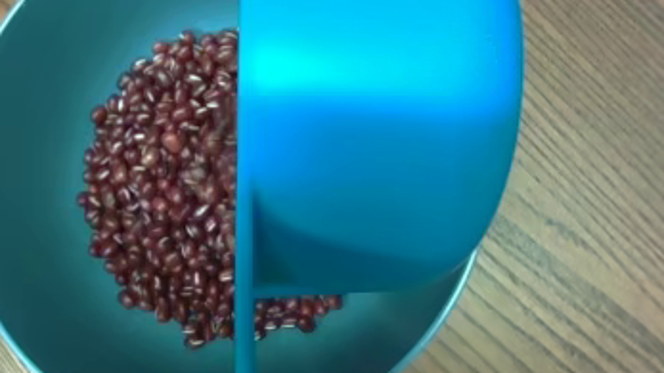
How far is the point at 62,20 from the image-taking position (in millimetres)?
210

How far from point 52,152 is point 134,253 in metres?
0.050

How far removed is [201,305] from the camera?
230 millimetres

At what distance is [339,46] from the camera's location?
0.307ft

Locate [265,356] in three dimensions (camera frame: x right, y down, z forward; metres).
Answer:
(-0.025, 0.064, 0.227)

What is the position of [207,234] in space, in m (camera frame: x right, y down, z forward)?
(-0.048, 0.018, 0.232)

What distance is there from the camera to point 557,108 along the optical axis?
0.288m

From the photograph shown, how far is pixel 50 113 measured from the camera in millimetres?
224

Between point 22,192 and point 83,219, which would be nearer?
point 22,192

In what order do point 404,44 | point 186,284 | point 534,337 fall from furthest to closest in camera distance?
1. point 534,337
2. point 186,284
3. point 404,44

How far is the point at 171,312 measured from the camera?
234mm

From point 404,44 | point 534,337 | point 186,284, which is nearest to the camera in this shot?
point 404,44

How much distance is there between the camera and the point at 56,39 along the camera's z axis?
0.698 ft

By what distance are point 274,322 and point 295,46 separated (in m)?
0.159

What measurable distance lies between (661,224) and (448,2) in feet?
0.731

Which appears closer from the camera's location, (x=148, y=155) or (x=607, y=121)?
(x=148, y=155)

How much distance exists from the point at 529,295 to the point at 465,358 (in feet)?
0.127

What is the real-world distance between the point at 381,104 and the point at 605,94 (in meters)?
0.225

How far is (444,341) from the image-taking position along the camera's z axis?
0.276m

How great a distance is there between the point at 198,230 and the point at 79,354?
63 millimetres

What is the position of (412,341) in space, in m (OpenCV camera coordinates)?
(0.022, 0.044, 0.177)

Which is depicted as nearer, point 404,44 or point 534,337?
point 404,44

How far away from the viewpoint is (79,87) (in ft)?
0.761
